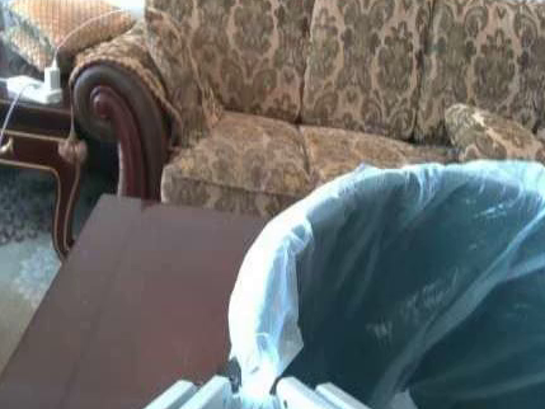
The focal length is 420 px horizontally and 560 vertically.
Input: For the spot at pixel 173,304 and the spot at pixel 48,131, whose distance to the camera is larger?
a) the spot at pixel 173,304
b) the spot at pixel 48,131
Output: b
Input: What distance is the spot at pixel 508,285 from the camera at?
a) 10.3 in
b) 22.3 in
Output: a
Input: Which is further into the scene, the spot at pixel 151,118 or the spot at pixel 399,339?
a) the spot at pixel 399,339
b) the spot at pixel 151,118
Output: b
